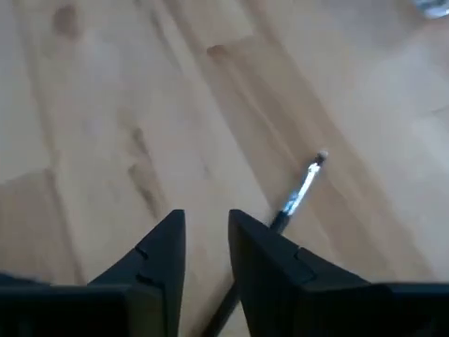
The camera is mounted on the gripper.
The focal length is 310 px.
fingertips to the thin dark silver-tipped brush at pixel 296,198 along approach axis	4 centimetres.
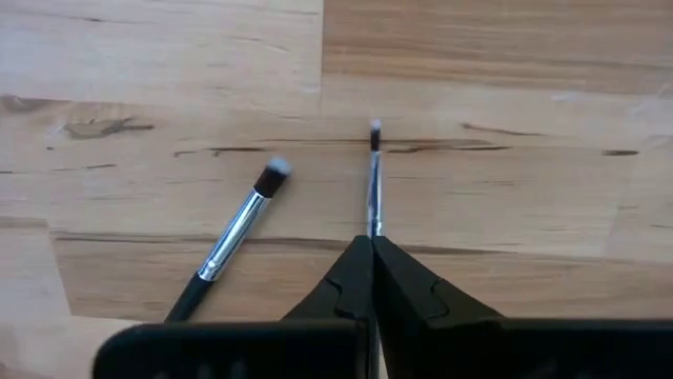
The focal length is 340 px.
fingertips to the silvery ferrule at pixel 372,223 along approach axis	1 centimetre.
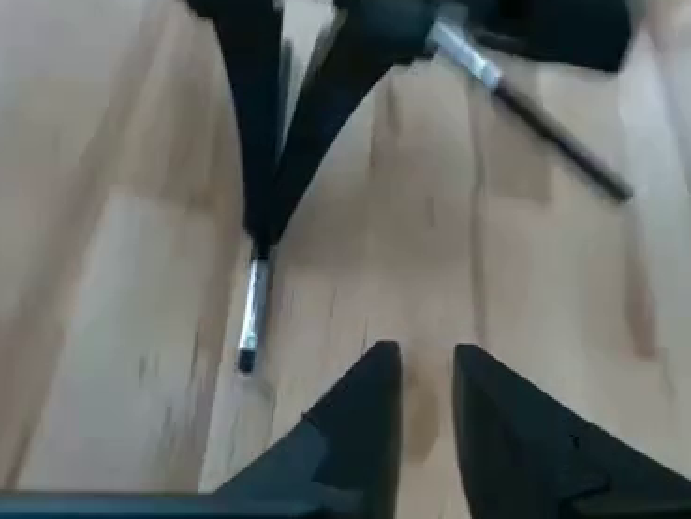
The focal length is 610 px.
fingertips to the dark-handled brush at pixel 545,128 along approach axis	20 centimetres.
